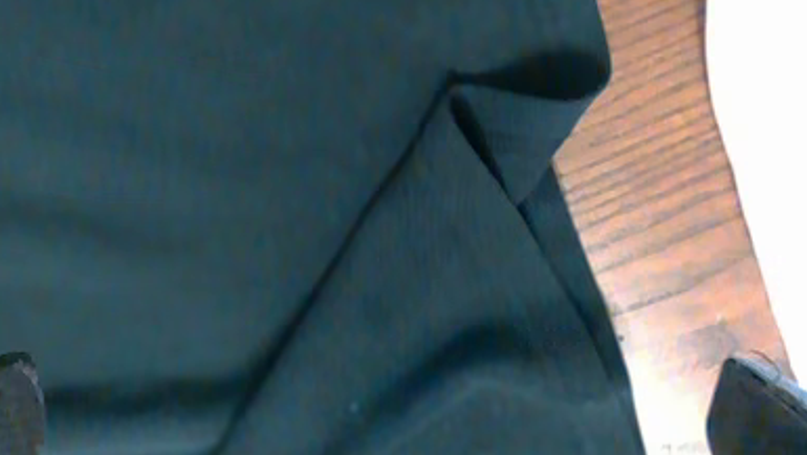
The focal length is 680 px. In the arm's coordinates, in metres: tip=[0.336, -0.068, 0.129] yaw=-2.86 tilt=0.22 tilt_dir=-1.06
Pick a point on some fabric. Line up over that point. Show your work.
Fabric: pixel (158, 63)
Where the gripper would land: (396, 177)
Gap right in the image ≈ -0.080 m
Gap up in the image ≈ 0.039 m
Image right, in the arm's axes = (cos(yaw), sin(yaw)) = (cos(-2.86), sin(-2.86)) = (-0.961, -0.278)
Image up, in the arm's axes = (-sin(yaw), cos(yaw)) = (0.278, -0.961)
Move = gap right * image right + gap up * image up = -0.080 * (-0.961, -0.278) + 0.039 * (0.278, -0.961) = (0.088, -0.015) m
Goal = tip + move = (0.336, -0.068) + (0.088, -0.015) = (0.424, -0.083) m
Distance to move = sqrt(0.088^2 + (-0.015)^2) = 0.089 m
Lined up already (within 0.02 m)? 0.089 >= 0.02, so no
